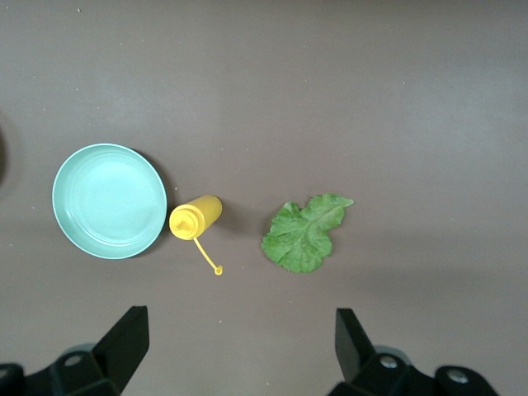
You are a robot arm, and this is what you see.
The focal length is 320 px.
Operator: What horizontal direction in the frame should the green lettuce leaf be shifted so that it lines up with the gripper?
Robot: Left.
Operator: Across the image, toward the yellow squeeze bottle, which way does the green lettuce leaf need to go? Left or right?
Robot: Left.
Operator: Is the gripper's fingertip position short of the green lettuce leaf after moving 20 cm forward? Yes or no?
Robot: Yes.
